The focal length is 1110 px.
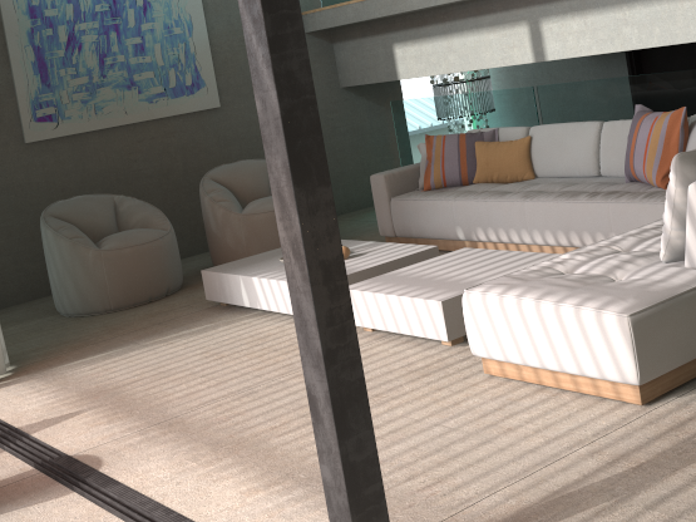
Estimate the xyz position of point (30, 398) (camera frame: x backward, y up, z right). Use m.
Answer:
(-6.20, -0.69, -1.65)

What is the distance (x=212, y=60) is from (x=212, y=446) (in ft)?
18.7

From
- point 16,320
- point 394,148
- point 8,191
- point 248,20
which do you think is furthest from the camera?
point 394,148

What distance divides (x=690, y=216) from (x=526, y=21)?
4.16m

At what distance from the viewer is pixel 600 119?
28.3 feet

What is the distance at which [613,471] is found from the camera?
3739 mm

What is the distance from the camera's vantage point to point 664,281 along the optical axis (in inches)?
174

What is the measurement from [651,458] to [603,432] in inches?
12.8

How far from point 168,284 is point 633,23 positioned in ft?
12.5

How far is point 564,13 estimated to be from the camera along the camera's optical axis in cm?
795

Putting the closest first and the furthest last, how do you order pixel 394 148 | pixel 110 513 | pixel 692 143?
pixel 110 513 → pixel 692 143 → pixel 394 148

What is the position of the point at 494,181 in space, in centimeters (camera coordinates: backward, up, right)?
(-803, 57, 106)

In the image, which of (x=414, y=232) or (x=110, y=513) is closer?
(x=110, y=513)

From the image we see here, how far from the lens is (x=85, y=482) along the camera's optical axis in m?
4.75

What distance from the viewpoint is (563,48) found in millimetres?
8053

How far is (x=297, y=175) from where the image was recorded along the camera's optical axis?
305cm

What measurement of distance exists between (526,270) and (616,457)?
1323 mm

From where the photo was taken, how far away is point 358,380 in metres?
3.19

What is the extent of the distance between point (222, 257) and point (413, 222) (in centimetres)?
158

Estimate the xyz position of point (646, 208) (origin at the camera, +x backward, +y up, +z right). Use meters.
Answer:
(-6.20, 0.28, 1.69)

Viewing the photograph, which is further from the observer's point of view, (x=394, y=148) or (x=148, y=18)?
(x=394, y=148)

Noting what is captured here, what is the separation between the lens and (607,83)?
8.46 metres

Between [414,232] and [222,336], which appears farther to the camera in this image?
[414,232]
